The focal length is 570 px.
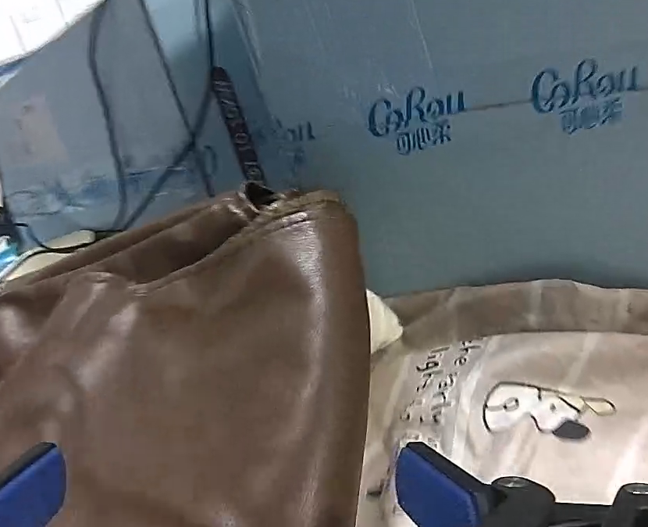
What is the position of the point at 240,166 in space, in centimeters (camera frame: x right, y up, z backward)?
(-5.7, 6.8, -40.3)

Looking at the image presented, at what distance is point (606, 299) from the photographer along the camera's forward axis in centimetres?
26.4

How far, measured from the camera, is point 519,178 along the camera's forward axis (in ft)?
0.893

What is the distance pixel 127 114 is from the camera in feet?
1.346

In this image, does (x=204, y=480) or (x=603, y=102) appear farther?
(x=603, y=102)

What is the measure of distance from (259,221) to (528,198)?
0.132m

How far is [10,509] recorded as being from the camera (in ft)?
0.302

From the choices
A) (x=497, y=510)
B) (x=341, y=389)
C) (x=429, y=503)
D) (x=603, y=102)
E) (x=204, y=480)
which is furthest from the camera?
(x=603, y=102)

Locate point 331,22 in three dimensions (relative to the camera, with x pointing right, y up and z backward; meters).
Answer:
(0.007, 0.123, -0.280)

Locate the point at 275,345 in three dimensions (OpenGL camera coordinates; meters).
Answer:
(-0.019, -0.032, -0.225)

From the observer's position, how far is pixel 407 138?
0.952ft

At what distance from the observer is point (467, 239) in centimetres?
29.8

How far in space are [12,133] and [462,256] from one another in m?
0.528

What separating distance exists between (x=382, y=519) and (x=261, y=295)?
0.346 feet

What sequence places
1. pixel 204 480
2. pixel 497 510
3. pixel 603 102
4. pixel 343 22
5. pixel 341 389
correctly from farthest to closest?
pixel 343 22, pixel 603 102, pixel 341 389, pixel 204 480, pixel 497 510

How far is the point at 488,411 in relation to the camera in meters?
0.248

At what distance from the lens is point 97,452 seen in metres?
0.207

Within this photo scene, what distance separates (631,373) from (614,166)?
95mm

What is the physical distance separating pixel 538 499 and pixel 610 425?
163 millimetres

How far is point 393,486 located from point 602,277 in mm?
146

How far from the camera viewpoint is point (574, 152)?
25.4 centimetres

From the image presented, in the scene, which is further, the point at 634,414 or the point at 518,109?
the point at 518,109
